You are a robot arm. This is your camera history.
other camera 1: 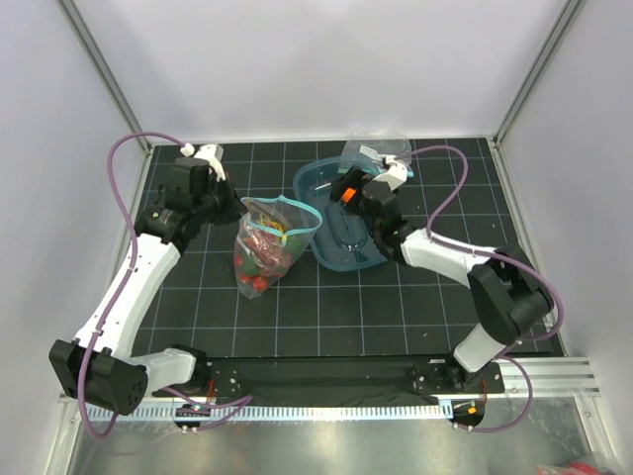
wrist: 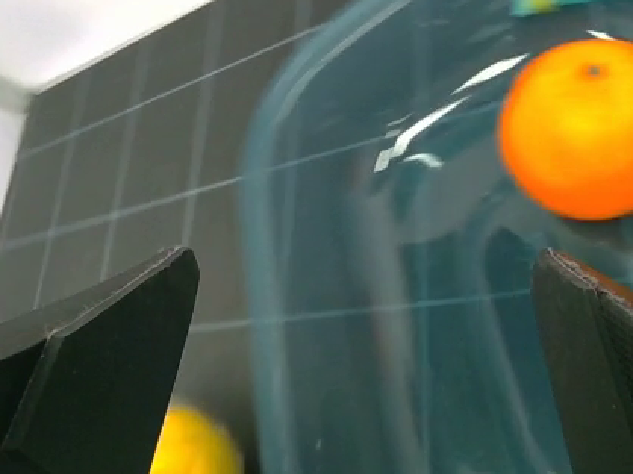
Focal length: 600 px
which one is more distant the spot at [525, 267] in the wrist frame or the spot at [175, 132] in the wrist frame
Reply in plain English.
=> The spot at [175, 132] in the wrist frame lies farther out.
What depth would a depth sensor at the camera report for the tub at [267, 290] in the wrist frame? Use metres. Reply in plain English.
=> Close to 0.292 m.
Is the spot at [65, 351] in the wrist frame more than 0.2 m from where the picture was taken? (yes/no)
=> No.
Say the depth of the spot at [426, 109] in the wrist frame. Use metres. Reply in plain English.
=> That's 0.356 m.
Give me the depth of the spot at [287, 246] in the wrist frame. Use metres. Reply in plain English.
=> The camera is 0.401 m from the spot at [287, 246] in the wrist frame.
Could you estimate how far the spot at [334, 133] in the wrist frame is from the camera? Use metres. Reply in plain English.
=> Approximately 0.401 m.
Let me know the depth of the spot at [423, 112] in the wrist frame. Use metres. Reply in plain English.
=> 0.357 m or so.
